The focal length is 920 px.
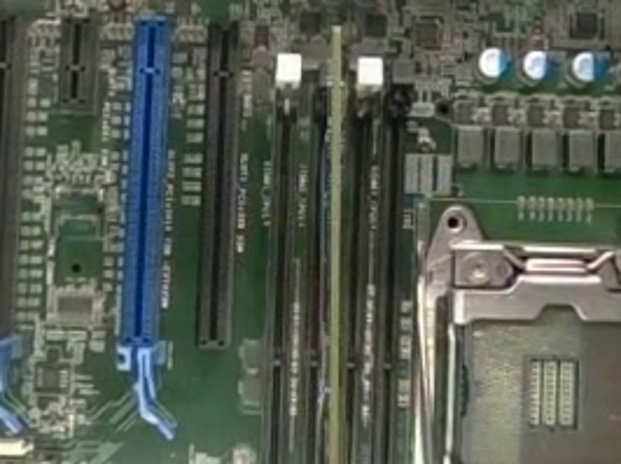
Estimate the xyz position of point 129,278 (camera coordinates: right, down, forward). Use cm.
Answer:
(-5.0, 1.3, 25.2)

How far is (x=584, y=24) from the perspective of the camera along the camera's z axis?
265 millimetres

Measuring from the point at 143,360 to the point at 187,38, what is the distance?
0.092 meters

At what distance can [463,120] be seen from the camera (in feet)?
0.865

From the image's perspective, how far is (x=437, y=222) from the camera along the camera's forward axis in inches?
10.36

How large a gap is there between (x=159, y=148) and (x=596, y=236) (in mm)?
127

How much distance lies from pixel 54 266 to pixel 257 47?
0.085 meters

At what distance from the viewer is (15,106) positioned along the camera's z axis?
0.844 ft

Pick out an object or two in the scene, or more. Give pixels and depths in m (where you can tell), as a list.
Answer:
- CPU socket [552,392]: 0.262 m
- ram [339,287]

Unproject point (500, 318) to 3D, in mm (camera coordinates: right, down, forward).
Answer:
(53, 24, 257)

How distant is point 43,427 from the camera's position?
0.260 m

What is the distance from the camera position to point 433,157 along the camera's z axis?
0.864ft

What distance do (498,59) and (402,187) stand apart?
0.045m

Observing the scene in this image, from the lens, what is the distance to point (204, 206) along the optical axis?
26.0 centimetres

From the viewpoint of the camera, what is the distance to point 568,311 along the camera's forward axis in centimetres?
26.1
